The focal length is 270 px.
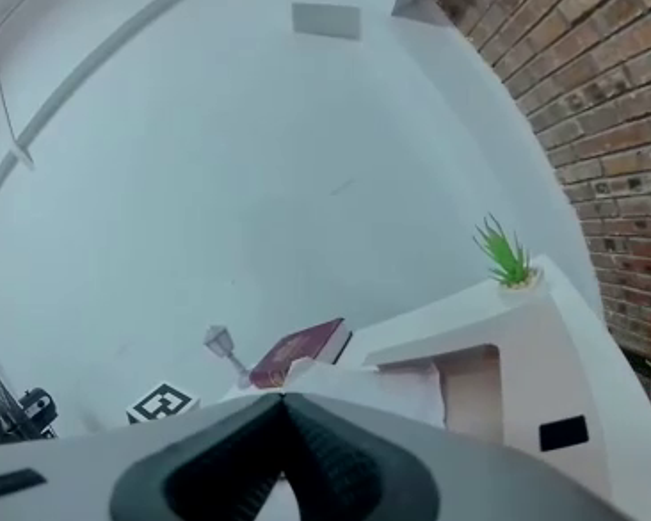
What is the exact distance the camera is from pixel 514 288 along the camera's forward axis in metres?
0.310

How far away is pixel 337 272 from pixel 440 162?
48.7 cm

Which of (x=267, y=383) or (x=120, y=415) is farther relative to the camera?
(x=120, y=415)

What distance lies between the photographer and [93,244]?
78.9 cm

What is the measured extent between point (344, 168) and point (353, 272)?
32.8 cm

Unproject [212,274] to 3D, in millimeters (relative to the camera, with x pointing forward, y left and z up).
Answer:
(825, 366, -48)

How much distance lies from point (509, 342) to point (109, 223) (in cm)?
112.3

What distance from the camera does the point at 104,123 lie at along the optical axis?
74.6cm

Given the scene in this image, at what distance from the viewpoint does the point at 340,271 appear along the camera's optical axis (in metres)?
0.840

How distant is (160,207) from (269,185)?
15.06 inches

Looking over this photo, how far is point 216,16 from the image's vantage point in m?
0.734

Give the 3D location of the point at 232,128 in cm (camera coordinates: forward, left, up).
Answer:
(78.3, 29.6, 43.0)

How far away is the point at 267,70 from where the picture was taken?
77.0 cm

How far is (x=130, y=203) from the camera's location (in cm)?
78.5

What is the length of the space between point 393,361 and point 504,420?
16.5 centimetres

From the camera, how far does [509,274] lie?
0.316 m

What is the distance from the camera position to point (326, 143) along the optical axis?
2.636 feet

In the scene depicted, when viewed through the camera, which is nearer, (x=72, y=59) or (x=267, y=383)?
(x=267, y=383)

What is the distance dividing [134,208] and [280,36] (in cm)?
79.8

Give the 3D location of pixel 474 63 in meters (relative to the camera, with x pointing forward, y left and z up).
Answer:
(0.647, -0.455, 0.573)
